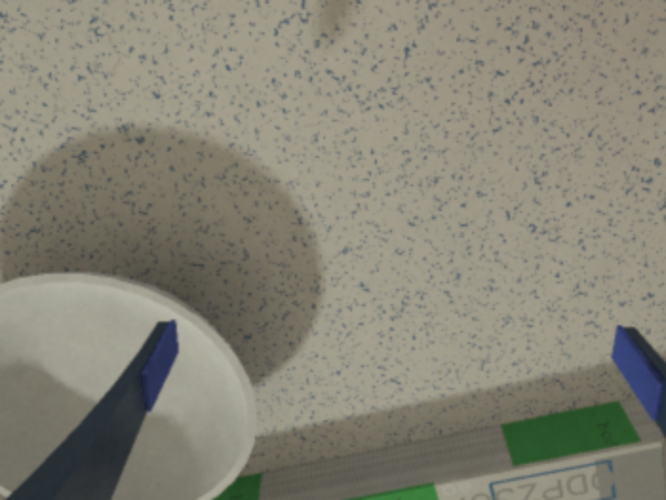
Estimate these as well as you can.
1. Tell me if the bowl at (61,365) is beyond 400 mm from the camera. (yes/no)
no
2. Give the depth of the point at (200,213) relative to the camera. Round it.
I'd estimate 19 cm.
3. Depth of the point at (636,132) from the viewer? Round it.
Roughly 18 cm from the viewpoint.
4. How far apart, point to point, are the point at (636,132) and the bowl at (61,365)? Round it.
Straight line: 20 cm.
